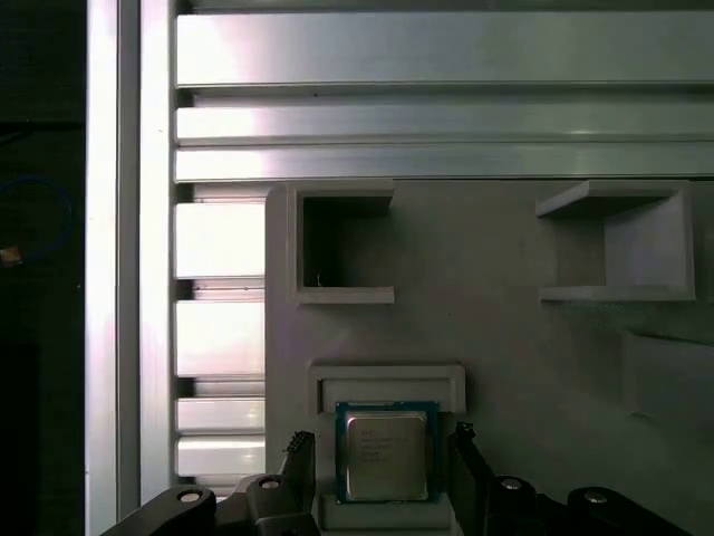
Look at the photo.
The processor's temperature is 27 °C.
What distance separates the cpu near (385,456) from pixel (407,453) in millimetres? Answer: 8 millimeters.
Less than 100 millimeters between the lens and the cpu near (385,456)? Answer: No.
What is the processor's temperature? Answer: The processor's temperature is 27 °C.
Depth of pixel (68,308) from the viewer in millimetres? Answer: 1036 millimeters.
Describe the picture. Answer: A black two-fingered gripper is positioned around a computer processor on a grey fixture, with shiny metal rails behind and to the left.
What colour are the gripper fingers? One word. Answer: Black
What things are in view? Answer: A computer processor, black gripper fingers, a grey plate with raised holders, metal rails and a blue cable are in view.
